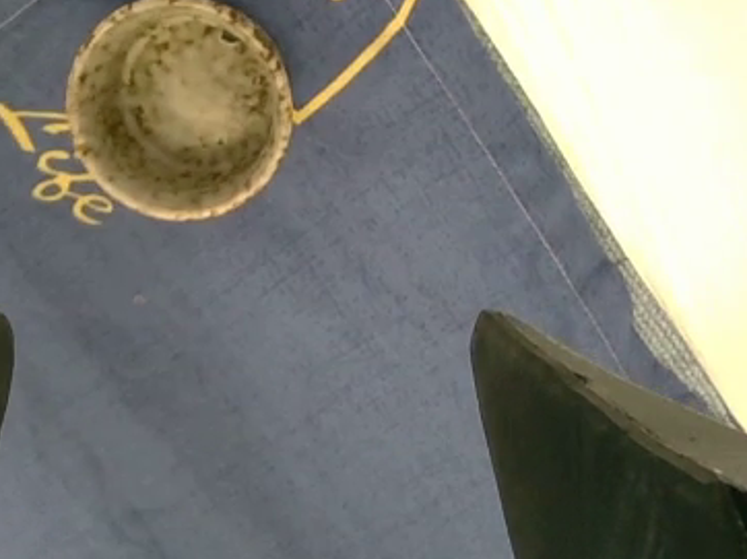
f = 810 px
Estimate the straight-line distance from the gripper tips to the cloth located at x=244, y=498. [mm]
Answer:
214
